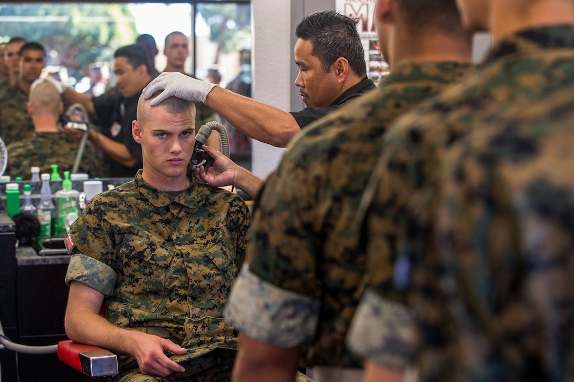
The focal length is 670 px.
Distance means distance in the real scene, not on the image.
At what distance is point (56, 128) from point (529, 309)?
3582 mm

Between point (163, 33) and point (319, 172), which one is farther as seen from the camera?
point (163, 33)

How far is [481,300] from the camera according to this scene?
66 cm

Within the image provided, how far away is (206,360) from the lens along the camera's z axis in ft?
7.23

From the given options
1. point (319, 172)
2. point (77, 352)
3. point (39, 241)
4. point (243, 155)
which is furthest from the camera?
point (243, 155)

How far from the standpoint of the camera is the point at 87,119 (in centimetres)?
393

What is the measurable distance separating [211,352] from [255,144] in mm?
1810

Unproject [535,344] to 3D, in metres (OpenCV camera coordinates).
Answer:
(0.24, 0.15, 0.64)

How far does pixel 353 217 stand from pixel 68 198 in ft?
9.34

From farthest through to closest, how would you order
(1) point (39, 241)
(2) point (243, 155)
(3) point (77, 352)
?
(2) point (243, 155)
(1) point (39, 241)
(3) point (77, 352)

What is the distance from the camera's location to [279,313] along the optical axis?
42.3 inches

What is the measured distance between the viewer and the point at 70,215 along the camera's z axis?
3.54m

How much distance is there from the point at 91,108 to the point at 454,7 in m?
3.27

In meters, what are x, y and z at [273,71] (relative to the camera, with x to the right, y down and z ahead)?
(-0.08, -0.65, 3.66)

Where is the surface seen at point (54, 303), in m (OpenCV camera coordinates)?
(-1.06, 0.51, 3.06)

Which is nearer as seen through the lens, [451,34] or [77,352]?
[451,34]

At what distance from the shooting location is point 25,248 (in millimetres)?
3260

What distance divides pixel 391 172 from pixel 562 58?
0.75 ft

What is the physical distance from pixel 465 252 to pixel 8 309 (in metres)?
2.80

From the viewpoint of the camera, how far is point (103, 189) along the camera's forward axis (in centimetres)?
378

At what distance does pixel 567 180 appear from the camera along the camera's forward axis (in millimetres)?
608

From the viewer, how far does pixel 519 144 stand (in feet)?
2.10
